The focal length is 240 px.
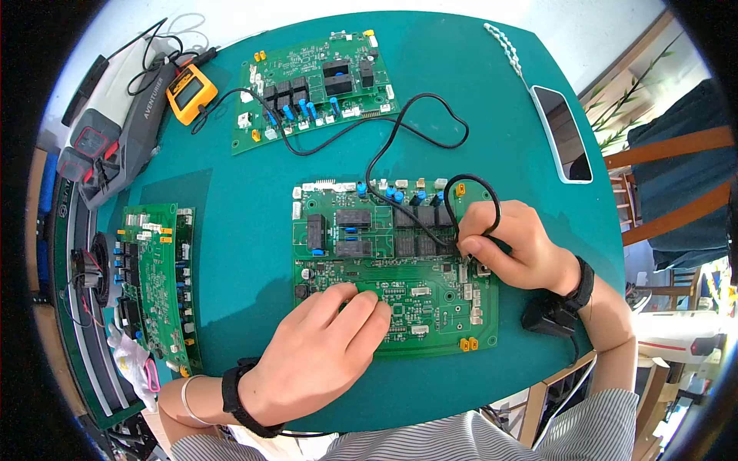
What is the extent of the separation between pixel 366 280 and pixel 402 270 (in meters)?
0.04

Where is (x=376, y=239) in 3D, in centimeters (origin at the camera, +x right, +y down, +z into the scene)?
(-0.8, 0.5, 21.3)

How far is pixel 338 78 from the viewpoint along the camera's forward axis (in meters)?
0.21

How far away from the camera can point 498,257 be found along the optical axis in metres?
0.17

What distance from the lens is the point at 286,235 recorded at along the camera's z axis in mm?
219

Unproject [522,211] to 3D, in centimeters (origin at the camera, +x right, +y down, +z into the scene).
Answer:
(10.7, -1.8, 16.3)

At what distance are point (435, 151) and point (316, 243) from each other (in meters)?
0.15

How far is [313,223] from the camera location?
0.19m

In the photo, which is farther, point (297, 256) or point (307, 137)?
point (307, 137)

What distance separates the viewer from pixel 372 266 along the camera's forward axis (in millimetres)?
218

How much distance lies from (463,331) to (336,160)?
217 mm

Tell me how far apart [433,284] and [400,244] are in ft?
0.17

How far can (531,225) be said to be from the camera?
154mm

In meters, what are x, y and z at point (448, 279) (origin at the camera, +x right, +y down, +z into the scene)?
(0.060, 0.044, 0.219)

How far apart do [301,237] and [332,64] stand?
19.3cm

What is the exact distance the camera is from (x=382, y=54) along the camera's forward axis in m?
0.25

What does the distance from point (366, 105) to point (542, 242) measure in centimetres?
22.5

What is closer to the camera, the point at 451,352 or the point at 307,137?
the point at 451,352

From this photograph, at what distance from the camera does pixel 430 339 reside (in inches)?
8.29

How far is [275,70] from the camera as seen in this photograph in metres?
0.23
